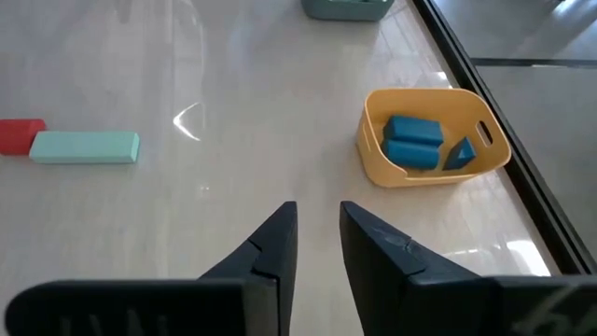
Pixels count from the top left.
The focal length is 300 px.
Relative to the red block @ (20, 130), the matte blue cube @ (407, 129) is on the right in the image.
In this picture, the yellow tray @ (452, 106) is positioned, with respect to the red block @ (20, 130), to the right.
